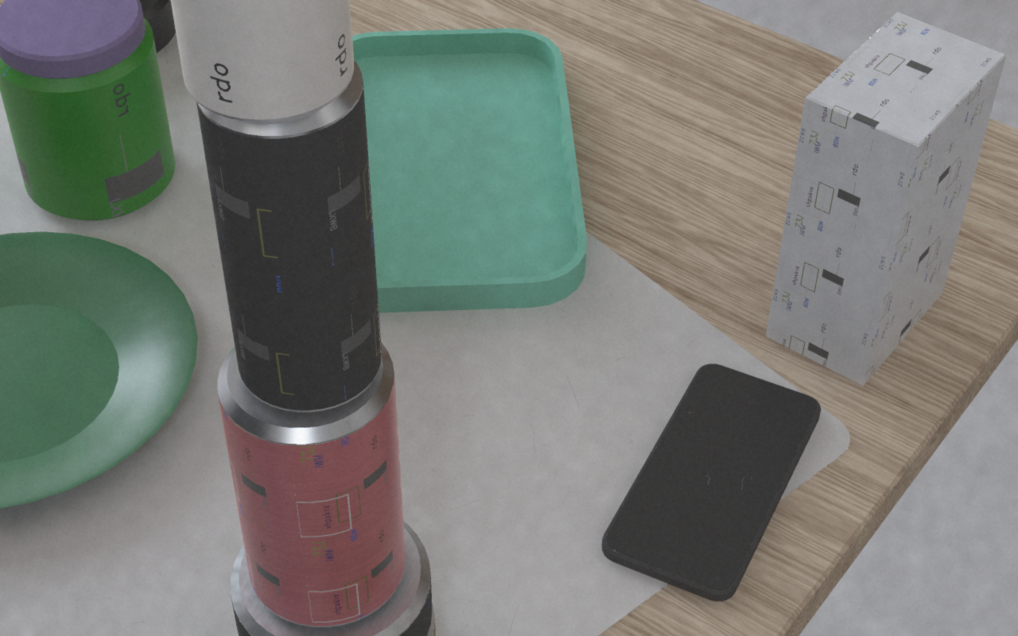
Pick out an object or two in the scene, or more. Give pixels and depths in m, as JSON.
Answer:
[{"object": "box", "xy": [880, 193], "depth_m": 0.789}, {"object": "jar", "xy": [85, 105], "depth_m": 0.898}]

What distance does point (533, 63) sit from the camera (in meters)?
1.071

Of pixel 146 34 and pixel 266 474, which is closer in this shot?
pixel 266 474

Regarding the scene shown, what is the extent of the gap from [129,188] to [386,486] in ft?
1.257

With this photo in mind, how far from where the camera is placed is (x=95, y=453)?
0.816 meters

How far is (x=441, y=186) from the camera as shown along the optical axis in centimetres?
98.2

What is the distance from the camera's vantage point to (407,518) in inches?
31.74

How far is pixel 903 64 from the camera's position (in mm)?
803

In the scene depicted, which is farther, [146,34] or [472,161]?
[472,161]

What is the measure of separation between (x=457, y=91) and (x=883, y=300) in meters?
0.340

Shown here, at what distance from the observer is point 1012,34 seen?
2.422m

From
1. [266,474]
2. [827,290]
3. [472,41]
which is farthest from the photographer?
[472,41]

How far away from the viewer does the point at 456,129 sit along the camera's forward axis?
1021mm

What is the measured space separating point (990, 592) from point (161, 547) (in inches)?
45.07

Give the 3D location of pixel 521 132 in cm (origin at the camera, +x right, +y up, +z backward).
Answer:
(0.8, 11.5, -101.9)

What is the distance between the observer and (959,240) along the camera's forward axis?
95.6 centimetres

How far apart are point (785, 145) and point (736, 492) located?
291 mm

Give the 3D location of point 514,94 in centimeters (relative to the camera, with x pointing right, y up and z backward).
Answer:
(0.3, 14.3, -104.7)
